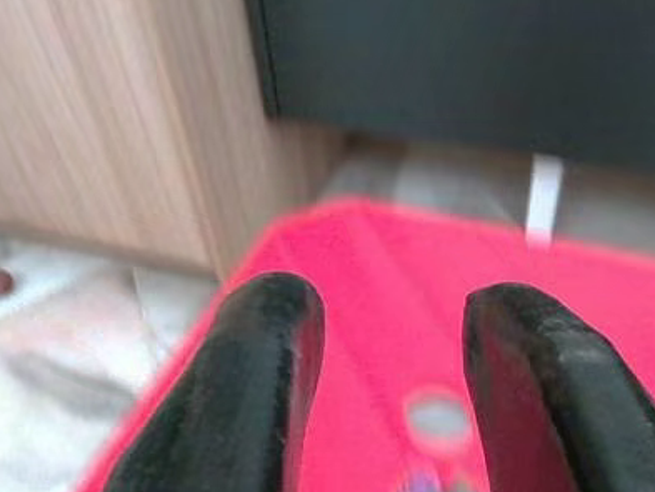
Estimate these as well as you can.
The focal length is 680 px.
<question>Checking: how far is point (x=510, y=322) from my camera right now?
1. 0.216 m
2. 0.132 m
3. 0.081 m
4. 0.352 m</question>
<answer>3</answer>
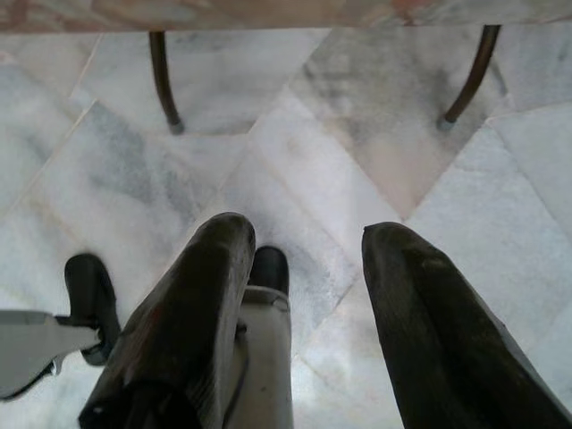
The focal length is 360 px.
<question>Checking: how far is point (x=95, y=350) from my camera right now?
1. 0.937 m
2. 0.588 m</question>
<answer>2</answer>
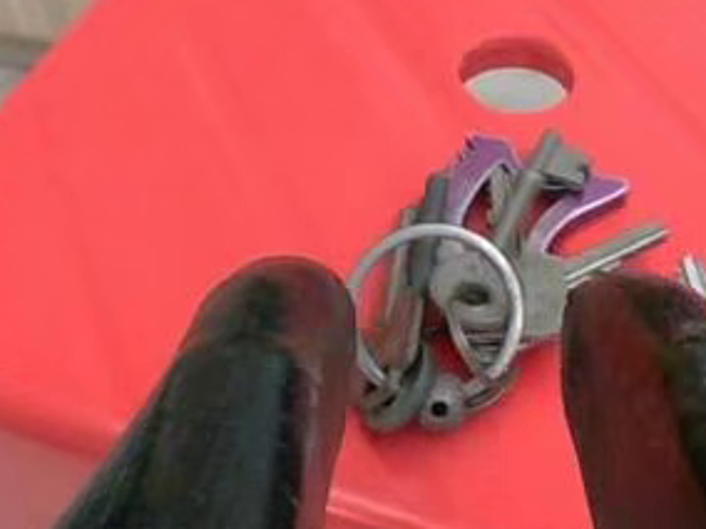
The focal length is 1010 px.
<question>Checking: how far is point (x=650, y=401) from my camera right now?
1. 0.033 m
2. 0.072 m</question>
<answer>2</answer>
